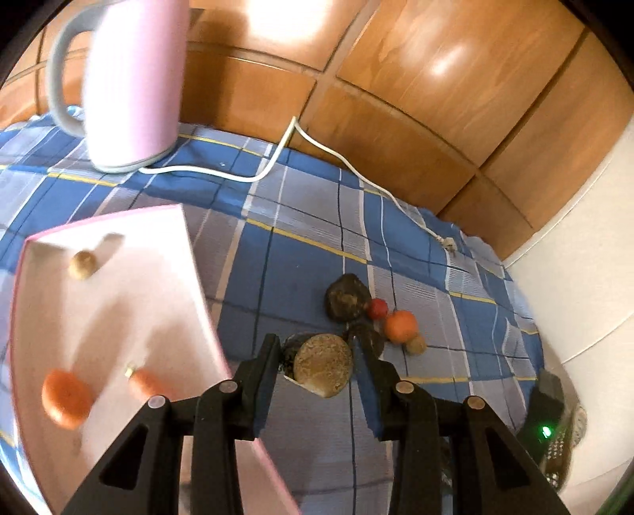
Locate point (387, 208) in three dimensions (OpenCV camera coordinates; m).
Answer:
(0.124, -0.115, 0.393)

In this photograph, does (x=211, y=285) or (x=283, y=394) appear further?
(x=211, y=285)

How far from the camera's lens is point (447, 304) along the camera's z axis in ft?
1.165

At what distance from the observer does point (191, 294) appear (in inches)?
7.45

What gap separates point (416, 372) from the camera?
25.3cm

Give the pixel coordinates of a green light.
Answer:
(546,432)

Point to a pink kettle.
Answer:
[133,79]

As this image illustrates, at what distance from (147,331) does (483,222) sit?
72.9cm

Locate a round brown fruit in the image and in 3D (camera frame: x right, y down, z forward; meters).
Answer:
(323,367), at (0.004, 0.044, 0.111)

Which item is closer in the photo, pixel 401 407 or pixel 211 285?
pixel 401 407

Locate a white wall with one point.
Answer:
[575,277]

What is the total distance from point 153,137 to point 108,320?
22.9 cm

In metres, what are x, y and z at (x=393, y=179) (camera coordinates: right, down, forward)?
(0.164, -0.202, 0.464)

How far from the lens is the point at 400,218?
39.3cm

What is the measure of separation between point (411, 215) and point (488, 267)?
0.975 ft

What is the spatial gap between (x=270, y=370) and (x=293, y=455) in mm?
118

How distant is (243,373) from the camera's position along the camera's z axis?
0.272 ft

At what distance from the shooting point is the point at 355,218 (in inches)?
14.41

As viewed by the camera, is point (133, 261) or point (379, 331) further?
point (379, 331)

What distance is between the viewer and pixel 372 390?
0.249 feet

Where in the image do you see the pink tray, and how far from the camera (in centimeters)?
(187,255), 18.0 centimeters

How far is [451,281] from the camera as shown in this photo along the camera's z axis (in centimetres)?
38.4

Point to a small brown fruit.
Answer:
(83, 264)
